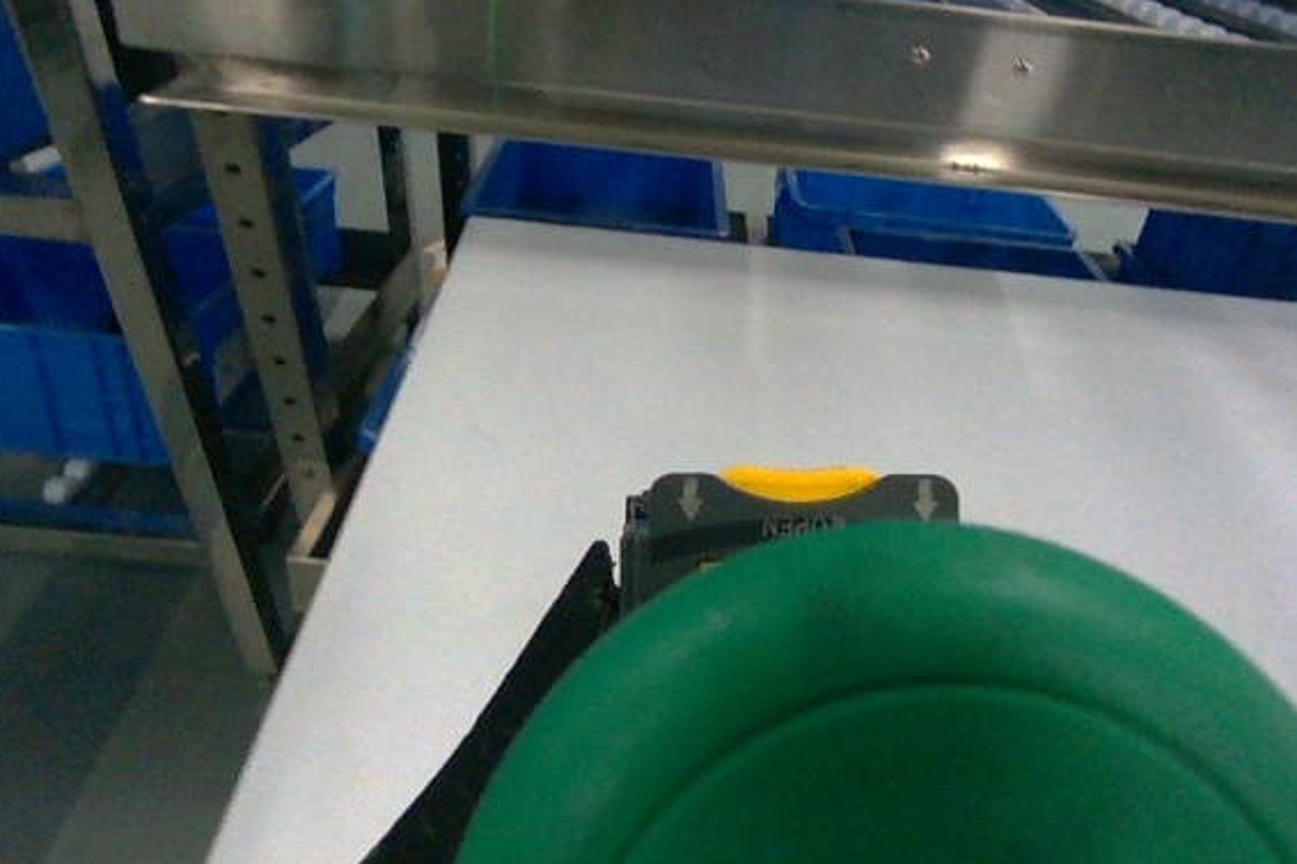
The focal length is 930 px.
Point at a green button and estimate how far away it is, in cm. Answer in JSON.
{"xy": [938, 727], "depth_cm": 6.2}
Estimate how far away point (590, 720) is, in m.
0.066
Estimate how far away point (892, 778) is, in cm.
6.1
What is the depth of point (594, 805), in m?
0.063
